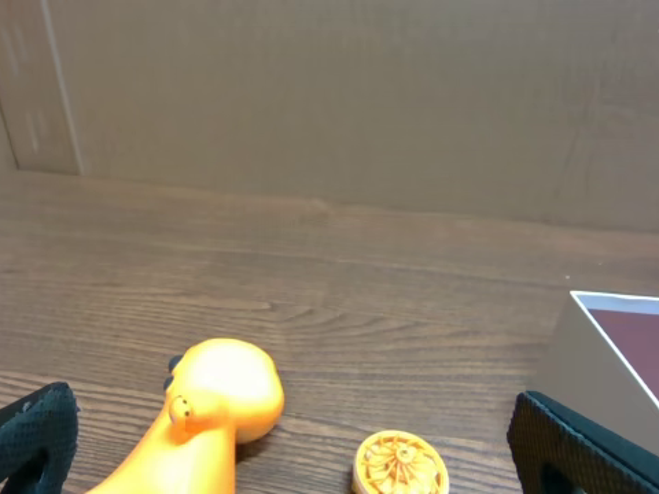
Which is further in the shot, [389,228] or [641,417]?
[389,228]

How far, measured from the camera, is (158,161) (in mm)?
614

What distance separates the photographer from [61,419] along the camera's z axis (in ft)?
0.28

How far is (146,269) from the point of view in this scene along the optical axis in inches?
17.26

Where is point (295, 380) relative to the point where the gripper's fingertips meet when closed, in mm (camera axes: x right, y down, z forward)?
(-18, 65, 234)

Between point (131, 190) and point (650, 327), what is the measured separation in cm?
59.4

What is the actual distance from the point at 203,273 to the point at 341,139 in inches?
10.06

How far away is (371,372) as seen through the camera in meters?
0.34

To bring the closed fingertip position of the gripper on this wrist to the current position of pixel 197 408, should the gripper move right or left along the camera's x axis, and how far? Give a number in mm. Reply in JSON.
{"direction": "left", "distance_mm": 56}

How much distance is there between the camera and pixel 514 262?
1.672 ft

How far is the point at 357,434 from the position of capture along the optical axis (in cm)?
29.3

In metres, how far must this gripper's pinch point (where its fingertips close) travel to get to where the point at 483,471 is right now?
0.23

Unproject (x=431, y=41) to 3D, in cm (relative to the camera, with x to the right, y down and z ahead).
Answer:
(11.4, -23.2, 51.3)

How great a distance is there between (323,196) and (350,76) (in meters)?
0.16

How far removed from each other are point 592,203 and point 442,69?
26.2 cm

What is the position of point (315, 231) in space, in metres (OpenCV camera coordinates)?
(-0.019, -0.019, 0.542)

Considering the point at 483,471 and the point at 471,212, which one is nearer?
the point at 483,471

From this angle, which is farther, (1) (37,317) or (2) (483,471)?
(1) (37,317)

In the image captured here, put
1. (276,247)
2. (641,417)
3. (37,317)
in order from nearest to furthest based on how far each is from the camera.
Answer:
(641,417) < (37,317) < (276,247)

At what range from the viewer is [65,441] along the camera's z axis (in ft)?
0.28

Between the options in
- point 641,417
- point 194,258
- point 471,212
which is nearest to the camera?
point 641,417

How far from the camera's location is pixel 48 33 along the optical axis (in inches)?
21.23

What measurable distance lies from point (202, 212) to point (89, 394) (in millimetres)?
306

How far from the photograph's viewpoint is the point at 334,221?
56.9 centimetres

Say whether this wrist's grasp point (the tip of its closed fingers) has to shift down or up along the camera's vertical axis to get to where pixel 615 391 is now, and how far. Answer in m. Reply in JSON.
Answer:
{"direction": "down", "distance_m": 0.045}

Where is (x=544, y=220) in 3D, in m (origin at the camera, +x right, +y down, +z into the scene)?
(0.281, -0.035, 0.607)

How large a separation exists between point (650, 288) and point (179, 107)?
1.912 ft
